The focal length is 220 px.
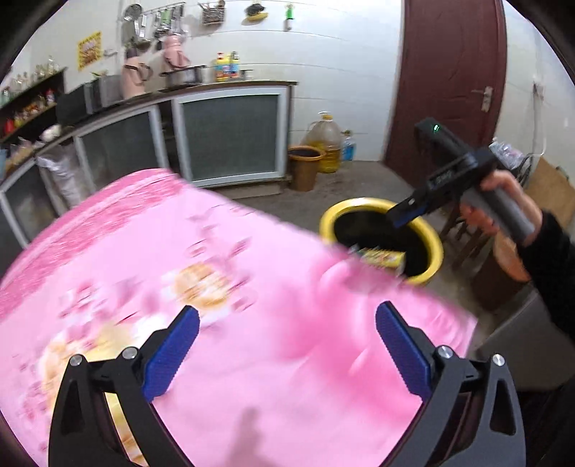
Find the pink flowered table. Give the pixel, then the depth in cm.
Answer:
(215, 287), 26.2 cm

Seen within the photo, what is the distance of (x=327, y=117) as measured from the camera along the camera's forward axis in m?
1.513

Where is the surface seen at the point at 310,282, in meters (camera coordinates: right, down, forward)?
(0.029, 0.049, 0.274)

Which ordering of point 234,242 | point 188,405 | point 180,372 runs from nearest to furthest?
point 188,405, point 180,372, point 234,242

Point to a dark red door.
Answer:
[448,83]

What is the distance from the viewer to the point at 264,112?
1.037 meters

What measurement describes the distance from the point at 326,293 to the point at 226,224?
0.647 ft

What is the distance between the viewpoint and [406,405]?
0.148m

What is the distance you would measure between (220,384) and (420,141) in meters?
0.387

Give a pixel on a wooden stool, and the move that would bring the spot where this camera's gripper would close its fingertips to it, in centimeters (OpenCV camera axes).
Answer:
[477,237], offset (98.5, -6.7, 70.0)

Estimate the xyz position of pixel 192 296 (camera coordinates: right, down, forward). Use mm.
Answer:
(-117, 65, 248)

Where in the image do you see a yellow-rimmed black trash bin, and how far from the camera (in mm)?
(432, 240), 415 mm

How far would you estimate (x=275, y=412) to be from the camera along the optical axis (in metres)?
0.156

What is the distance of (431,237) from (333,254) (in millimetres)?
284

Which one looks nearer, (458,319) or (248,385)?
(248,385)

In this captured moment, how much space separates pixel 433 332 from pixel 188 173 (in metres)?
1.327

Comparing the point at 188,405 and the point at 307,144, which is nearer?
the point at 188,405

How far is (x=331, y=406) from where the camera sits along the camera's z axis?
0.158 meters

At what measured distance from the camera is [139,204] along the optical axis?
1.287 ft

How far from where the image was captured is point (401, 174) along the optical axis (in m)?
1.804

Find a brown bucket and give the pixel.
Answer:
(305,167)

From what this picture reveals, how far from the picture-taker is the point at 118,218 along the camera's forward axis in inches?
13.92
